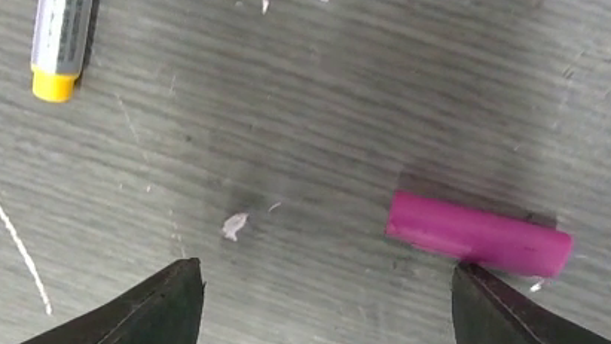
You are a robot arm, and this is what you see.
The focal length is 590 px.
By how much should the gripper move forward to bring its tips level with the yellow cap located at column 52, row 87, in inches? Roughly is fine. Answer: 1 in.
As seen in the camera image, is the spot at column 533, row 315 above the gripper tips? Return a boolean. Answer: False.
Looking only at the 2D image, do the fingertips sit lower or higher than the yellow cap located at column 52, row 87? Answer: Lower.
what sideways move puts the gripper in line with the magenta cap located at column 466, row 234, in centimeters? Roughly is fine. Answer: 3 cm to the right.
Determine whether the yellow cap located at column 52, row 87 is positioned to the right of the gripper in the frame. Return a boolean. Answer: False
